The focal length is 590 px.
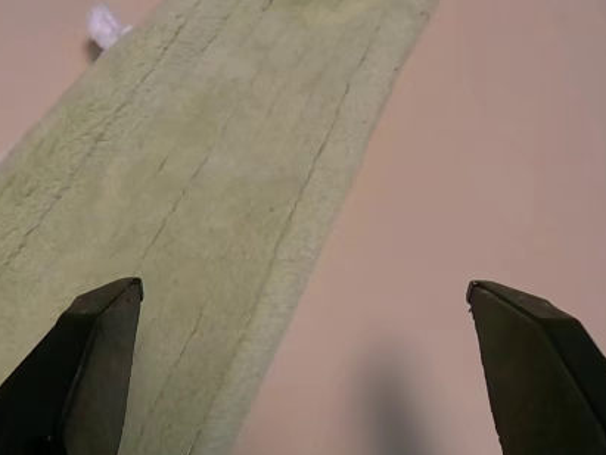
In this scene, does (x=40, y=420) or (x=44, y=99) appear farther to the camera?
(x=44, y=99)

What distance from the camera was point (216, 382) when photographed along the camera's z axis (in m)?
0.149

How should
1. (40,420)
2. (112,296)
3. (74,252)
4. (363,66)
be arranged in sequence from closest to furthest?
(40,420), (112,296), (74,252), (363,66)

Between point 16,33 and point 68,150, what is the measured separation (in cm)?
8.6

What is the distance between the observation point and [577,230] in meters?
0.193

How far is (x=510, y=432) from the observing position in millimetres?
101

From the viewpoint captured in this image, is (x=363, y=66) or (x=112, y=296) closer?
(x=112, y=296)

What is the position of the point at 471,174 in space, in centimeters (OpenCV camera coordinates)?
(5.7, -1.8, 20.5)

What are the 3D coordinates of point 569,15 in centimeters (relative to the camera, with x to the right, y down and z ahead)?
(11.6, -9.3, 26.9)

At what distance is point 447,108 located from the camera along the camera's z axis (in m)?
0.225

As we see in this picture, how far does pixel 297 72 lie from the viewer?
0.225 metres

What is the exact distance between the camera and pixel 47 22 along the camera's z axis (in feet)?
0.795

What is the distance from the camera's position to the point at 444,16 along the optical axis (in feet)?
0.862

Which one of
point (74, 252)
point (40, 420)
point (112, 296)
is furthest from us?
point (74, 252)

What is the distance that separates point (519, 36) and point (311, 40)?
9.0 centimetres

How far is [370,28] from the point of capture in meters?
0.247

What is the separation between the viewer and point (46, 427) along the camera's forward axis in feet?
0.238

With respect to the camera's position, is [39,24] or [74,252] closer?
[74,252]

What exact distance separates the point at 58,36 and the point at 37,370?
0.194 meters

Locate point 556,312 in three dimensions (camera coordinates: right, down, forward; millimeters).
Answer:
(42, 14, 100)

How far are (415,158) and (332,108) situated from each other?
35 mm

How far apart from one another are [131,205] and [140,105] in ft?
0.147

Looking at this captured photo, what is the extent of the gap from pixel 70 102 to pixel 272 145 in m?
0.074
